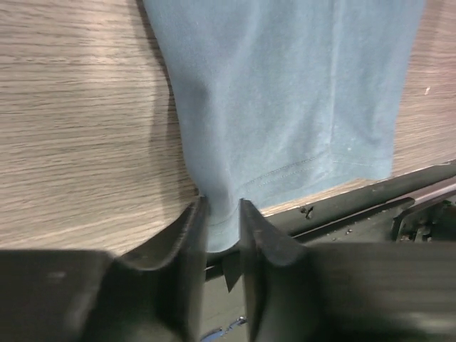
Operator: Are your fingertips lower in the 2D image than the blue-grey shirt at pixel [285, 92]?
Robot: Yes.
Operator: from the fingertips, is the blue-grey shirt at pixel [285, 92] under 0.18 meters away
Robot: Yes.
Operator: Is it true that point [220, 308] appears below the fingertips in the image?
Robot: Yes.
